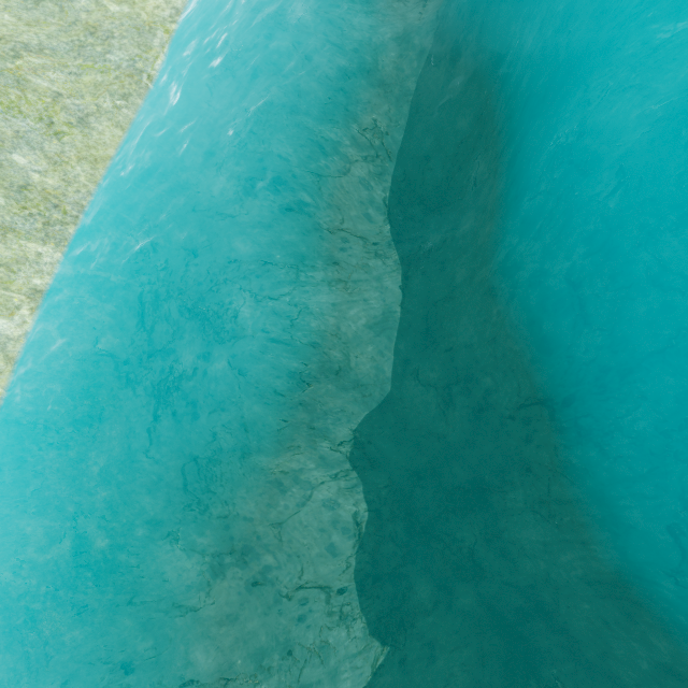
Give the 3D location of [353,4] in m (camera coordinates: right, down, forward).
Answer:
(0.34, -12.72, 12.91)

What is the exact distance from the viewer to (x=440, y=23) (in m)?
11.7

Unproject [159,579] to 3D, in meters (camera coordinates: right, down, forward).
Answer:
(-4.92, 6.30, 9.18)

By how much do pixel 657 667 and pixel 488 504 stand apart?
4.24 m

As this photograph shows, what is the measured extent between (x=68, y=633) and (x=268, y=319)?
9.12 m

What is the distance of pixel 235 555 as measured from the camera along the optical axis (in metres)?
9.56

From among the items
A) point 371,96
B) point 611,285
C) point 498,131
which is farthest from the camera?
point 371,96

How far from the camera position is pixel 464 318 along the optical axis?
9.49 metres

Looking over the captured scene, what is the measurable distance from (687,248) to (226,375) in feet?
29.7

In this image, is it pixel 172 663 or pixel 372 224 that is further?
pixel 372 224

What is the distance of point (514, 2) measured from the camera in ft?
28.4

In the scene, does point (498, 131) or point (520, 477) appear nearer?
point (520, 477)

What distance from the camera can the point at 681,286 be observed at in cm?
439

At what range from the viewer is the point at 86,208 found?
10.5m

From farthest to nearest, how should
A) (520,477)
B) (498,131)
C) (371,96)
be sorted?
1. (371,96)
2. (498,131)
3. (520,477)

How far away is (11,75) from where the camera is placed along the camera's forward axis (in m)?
10.2

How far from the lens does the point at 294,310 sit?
385 inches

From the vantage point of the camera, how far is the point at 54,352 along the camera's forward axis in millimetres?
9844

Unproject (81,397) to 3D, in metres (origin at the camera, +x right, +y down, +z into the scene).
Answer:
(-7.45, 1.51, 9.75)

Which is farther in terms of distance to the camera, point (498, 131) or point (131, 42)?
point (131, 42)

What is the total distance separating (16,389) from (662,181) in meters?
14.5

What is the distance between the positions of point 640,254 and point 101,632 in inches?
542

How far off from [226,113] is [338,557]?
14.2m
